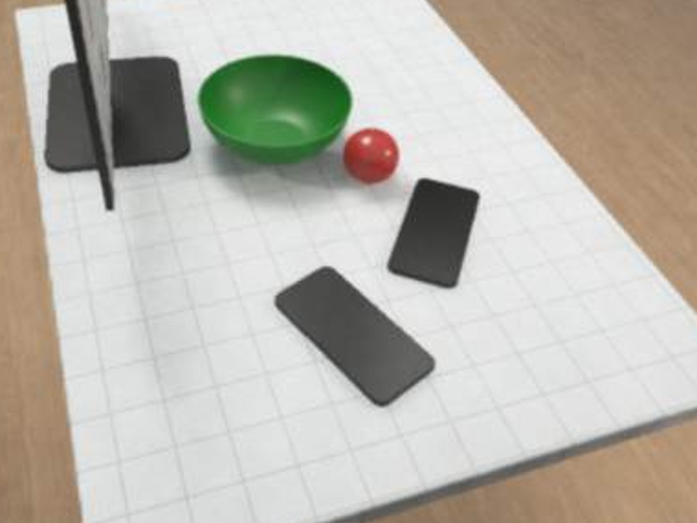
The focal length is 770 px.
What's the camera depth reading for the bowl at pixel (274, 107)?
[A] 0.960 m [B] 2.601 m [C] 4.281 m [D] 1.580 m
A
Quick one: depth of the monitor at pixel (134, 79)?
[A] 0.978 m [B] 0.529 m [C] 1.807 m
A
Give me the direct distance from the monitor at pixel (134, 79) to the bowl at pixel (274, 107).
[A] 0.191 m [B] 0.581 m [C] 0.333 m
A
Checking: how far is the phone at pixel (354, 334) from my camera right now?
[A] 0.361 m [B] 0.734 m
B
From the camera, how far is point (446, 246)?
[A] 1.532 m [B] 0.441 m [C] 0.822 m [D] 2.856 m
C
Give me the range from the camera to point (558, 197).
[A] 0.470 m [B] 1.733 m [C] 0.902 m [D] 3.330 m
C
